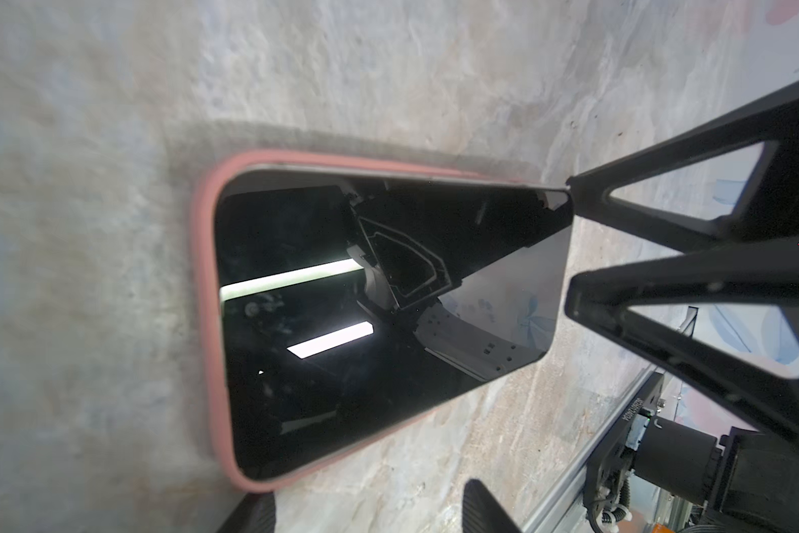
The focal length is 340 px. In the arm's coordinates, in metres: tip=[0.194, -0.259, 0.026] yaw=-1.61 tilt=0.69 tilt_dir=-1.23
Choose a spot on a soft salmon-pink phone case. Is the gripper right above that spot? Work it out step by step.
Soft salmon-pink phone case: pixel (207, 306)
Spot straight below the gripper: (327, 461)
Offset right in the image ≈ -0.032 m
Offset up in the image ≈ 0.054 m
Image right, in the arm's axes = (cos(yaw), sin(yaw)) = (cos(-1.61), sin(-1.61)) = (-0.039, -0.999)
Image up, in the arm's axes = (-sin(yaw), cos(yaw)) = (0.999, -0.039)
Move = offset right * image right + offset up * image up = -0.032 * (-0.039, -0.999) + 0.054 * (0.999, -0.039) = (0.055, 0.030) m
New position = tip + move = (0.194, -0.259) + (0.055, 0.030) = (0.249, -0.229) m
Distance to move = sqrt(0.055^2 + 0.030^2) = 0.063 m
Lined up (within 0.02 m)? 0.063 >= 0.02, so no
